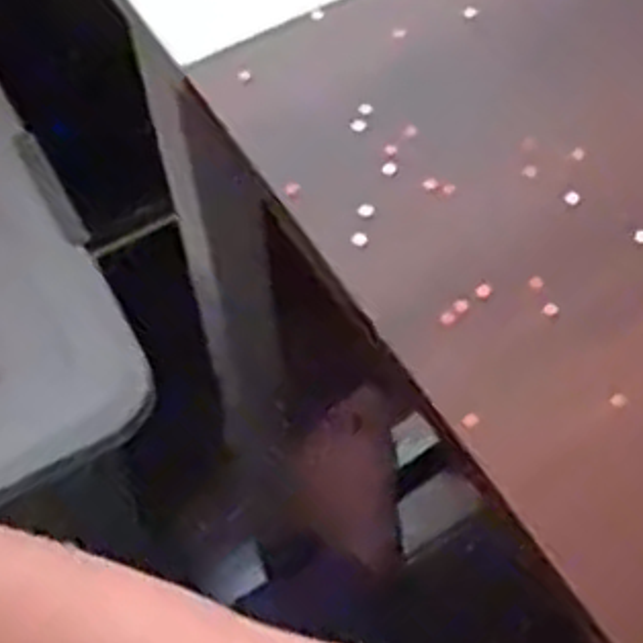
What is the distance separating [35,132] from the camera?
0.854m

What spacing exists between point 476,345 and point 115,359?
55.7 cm

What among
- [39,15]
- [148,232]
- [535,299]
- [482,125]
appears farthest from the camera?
[148,232]

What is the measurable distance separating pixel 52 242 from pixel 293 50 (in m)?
0.448

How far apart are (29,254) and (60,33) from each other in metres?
0.164

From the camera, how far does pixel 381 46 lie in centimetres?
49.6

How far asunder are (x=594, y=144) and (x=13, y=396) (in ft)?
1.875

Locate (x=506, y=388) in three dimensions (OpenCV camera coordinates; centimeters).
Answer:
(6.2, 2.2, 41.0)

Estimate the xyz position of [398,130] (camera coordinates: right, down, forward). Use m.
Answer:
(0.029, -0.073, 0.469)

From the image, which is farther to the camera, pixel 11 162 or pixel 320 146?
pixel 11 162

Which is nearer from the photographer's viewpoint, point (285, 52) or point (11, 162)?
point (285, 52)

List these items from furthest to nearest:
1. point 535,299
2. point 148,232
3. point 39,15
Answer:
1. point 148,232
2. point 39,15
3. point 535,299

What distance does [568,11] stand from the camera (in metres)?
0.505

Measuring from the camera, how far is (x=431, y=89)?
1.575ft

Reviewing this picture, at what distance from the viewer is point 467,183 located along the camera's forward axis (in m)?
0.457

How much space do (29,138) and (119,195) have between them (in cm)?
7.2

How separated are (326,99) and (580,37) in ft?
0.361

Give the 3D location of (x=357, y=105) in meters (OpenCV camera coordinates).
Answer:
(0.014, -0.083, 0.476)

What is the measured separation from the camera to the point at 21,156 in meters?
0.863

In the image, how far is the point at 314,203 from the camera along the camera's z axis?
1.491 ft

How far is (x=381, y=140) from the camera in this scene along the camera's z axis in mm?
467

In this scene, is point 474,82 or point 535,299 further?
point 474,82

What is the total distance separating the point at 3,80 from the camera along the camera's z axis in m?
0.830
